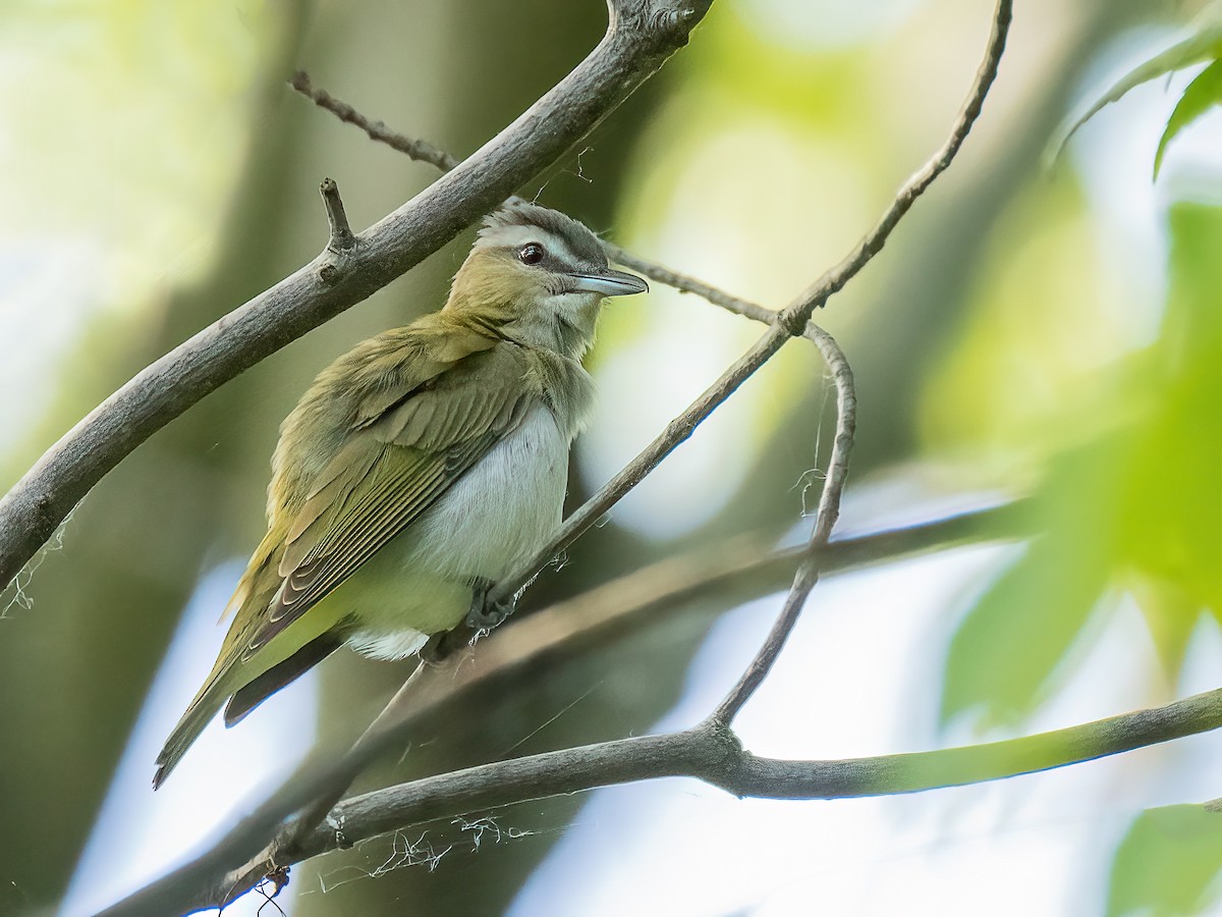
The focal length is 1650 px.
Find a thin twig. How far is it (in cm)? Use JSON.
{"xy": [817, 536], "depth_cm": 27.1}
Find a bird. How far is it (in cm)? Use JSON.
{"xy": [417, 467], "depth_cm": 28.4}
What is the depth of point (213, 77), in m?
0.292
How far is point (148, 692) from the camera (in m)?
0.289
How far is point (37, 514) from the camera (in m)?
0.232
